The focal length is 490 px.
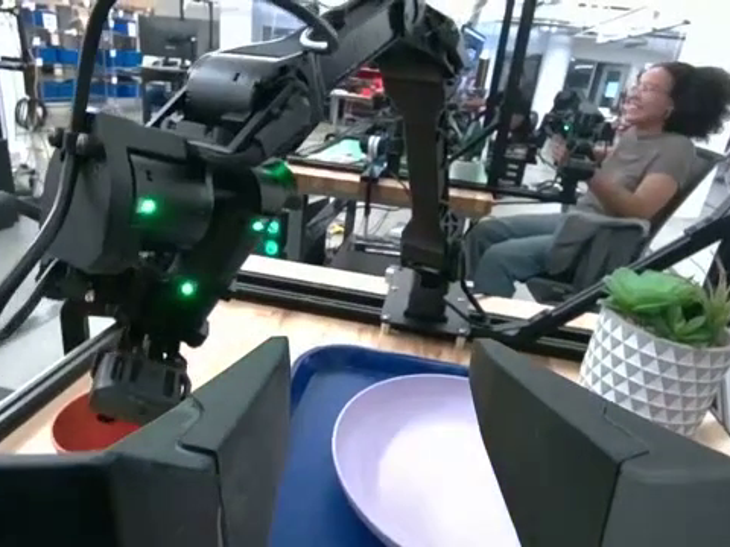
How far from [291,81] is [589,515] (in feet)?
0.995

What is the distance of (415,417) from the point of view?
20.29 inches

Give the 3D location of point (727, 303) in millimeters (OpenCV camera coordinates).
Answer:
(367, 30, 506)

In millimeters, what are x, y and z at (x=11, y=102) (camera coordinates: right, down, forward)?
(-2737, -1325, 3694)

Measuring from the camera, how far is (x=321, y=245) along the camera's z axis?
228.8 cm

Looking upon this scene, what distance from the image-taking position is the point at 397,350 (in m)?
0.654

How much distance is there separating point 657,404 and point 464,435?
202 mm

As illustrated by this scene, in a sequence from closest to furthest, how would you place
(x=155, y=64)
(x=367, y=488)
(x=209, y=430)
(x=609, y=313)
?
(x=209, y=430) < (x=367, y=488) < (x=609, y=313) < (x=155, y=64)

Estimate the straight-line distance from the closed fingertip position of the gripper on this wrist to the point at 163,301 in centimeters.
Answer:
23.6

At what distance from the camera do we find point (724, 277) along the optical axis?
21.32 inches

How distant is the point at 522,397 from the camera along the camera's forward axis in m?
0.081

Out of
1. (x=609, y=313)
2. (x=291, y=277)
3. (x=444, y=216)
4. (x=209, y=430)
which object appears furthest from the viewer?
(x=291, y=277)

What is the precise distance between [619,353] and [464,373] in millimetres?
167

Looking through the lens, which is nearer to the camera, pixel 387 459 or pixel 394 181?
pixel 387 459

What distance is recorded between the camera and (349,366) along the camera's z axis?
605 mm

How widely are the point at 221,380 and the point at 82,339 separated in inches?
24.32

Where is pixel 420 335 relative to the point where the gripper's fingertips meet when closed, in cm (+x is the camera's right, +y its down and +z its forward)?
(7.1, 6.7, 58.6)

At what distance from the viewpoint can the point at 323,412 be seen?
0.518 m

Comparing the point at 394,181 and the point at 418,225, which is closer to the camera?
the point at 418,225

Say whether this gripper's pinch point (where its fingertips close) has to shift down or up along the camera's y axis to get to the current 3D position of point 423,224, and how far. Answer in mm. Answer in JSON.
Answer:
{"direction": "up", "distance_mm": 84}

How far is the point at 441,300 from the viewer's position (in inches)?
27.18

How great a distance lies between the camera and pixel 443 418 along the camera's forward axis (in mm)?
517

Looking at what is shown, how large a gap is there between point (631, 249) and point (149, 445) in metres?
1.742

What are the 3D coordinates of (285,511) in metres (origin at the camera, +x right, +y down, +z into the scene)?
(-0.066, 0.195, 0.399)

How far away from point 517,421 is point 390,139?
1724 mm

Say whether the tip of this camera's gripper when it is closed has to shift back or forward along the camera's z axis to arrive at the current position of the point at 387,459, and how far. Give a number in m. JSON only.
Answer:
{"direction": "forward", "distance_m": 0.351}

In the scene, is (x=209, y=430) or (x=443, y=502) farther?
(x=443, y=502)
